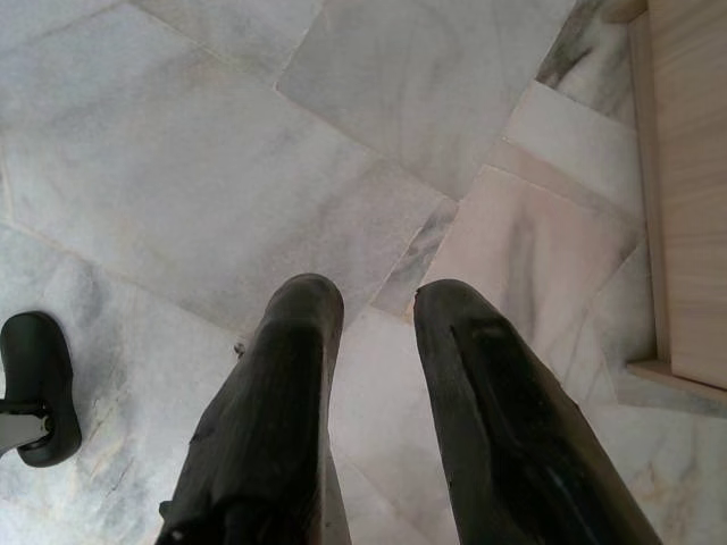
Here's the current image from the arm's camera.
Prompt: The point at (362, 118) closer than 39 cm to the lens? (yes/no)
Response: no

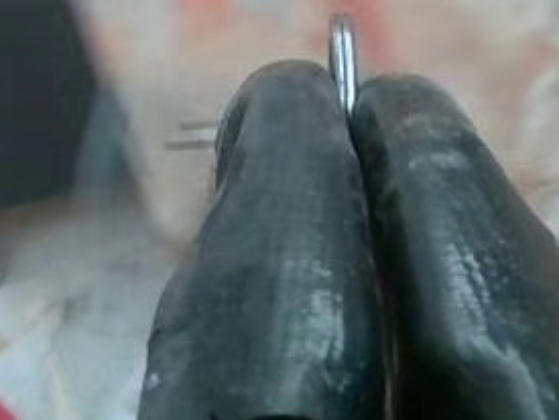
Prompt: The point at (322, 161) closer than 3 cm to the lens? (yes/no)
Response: no

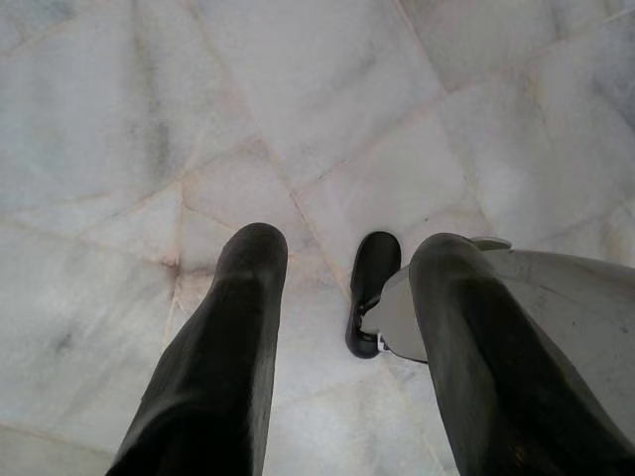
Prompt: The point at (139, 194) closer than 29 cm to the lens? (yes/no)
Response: no

